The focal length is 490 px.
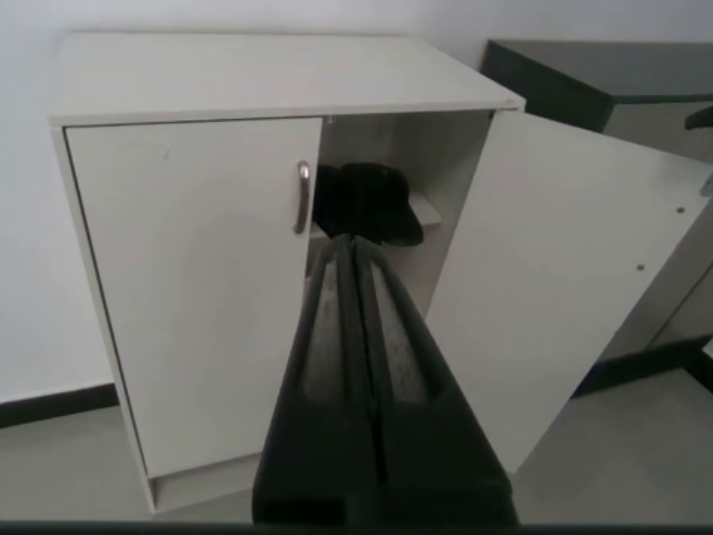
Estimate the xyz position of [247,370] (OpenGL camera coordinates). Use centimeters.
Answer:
(-11.9, -11.1, -51.8)

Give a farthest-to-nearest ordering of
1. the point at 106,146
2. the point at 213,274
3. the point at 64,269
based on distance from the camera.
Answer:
the point at 64,269, the point at 213,274, the point at 106,146

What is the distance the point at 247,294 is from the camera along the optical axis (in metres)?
0.45

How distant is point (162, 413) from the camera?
50.4cm

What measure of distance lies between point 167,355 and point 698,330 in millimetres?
964

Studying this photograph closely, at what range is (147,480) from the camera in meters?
0.56

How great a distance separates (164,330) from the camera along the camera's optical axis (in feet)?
1.42

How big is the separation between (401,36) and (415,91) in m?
0.21

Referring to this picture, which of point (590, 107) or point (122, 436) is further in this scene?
point (122, 436)

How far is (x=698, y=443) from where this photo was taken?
3.040 ft

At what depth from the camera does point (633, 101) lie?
51.0 centimetres

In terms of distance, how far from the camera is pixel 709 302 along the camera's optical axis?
902 mm

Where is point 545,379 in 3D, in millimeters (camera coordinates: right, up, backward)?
(218, -131, -589)

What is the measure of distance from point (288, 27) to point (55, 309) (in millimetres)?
464

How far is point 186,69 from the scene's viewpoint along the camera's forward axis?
38.9 cm

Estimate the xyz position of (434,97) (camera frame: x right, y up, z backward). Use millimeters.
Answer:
(63, 142, -415)

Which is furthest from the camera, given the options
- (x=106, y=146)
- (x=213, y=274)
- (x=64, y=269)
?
(x=64, y=269)

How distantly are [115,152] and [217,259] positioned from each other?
124 mm

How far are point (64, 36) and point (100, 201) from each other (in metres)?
0.23

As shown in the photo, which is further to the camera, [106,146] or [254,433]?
[254,433]

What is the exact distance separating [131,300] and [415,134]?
15.22 inches

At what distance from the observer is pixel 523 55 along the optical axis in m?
0.59

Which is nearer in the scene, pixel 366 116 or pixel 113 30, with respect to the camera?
pixel 113 30
